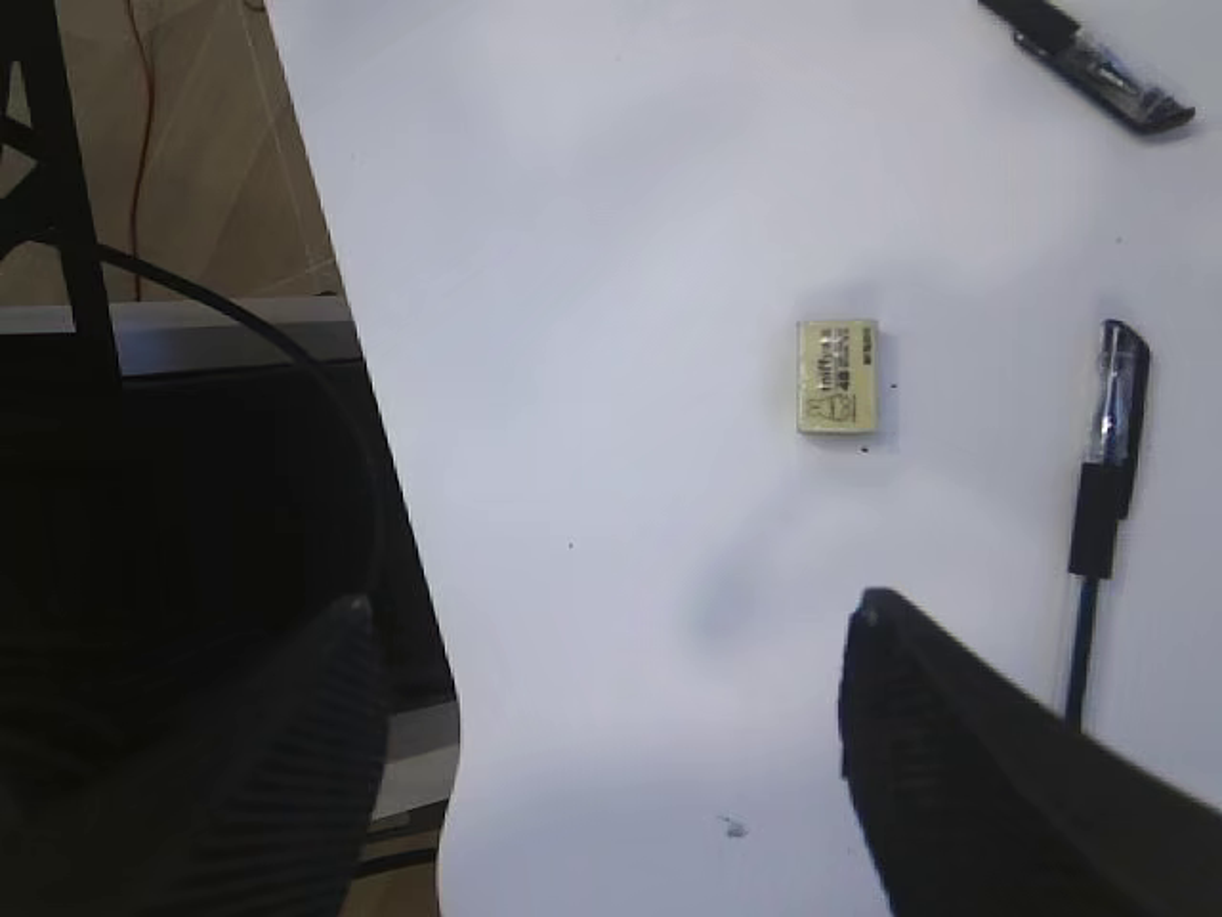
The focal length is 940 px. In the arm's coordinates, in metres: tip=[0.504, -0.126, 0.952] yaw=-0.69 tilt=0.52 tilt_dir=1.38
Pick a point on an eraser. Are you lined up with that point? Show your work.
Eraser: at (839, 377)
Spot straight below the gripper: (739, 519)
Offset right in the picture ≈ 0.029 m
Offset up in the picture ≈ 0.041 m
Picture right, in the arm's axes = (cos(yaw), sin(yaw)) = (cos(-0.69), sin(-0.69)) = (0.771, -0.637)
Picture up, in the arm's axes = (-sin(yaw), cos(yaw)) = (0.637, 0.771)
Move = offset right × picture right + offset up × picture up = 0.029 × (0.771, -0.637) + 0.041 × (0.637, 0.771) = (0.048, 0.013) m
Target = tip + move = (0.504, -0.126) + (0.048, 0.013) = (0.552, -0.113) m
Distance to move = √(0.048² + 0.013²) = 0.050 m
Lined up (within 0.02 m)? 0.050 ≥ 0.02, so no
